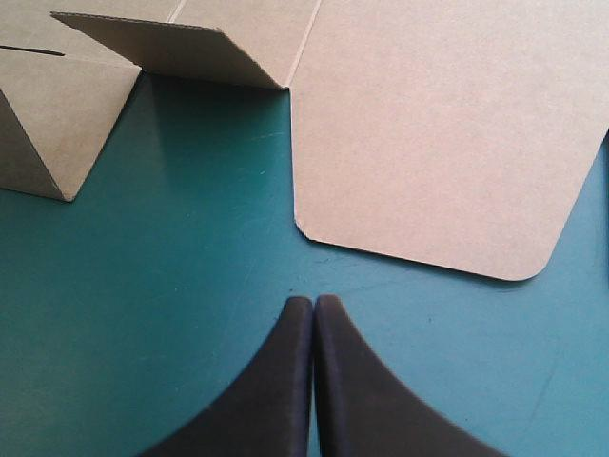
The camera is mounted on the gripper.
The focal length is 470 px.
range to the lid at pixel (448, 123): 267 mm
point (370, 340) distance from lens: 217 mm
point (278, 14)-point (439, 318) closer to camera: Point (439, 318)
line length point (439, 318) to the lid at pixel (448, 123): 112 mm
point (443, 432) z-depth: 65 mm
